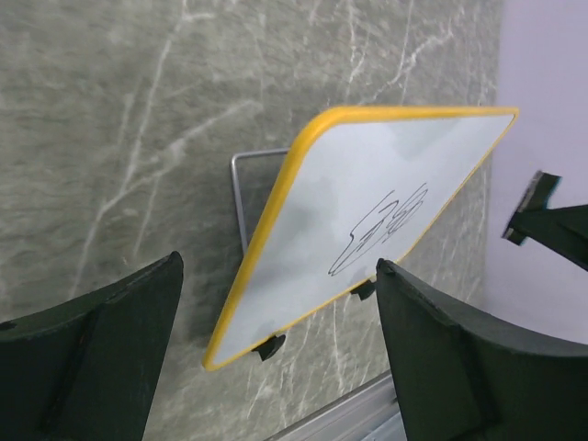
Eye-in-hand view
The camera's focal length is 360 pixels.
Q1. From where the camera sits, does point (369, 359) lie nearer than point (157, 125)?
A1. nope

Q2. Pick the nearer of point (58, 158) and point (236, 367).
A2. point (58, 158)

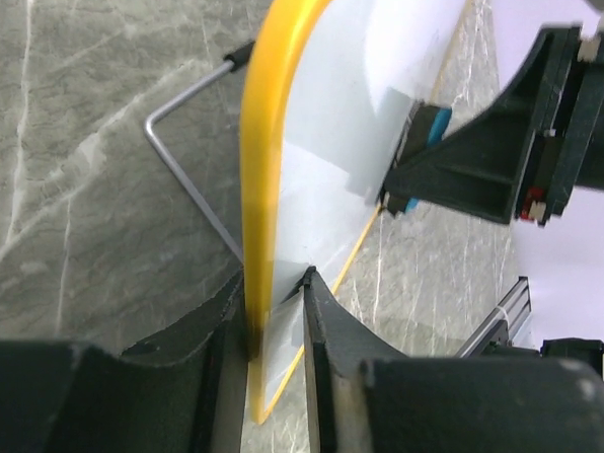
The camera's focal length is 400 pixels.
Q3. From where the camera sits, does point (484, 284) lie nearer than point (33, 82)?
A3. nope

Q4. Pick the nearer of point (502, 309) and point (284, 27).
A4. point (284, 27)

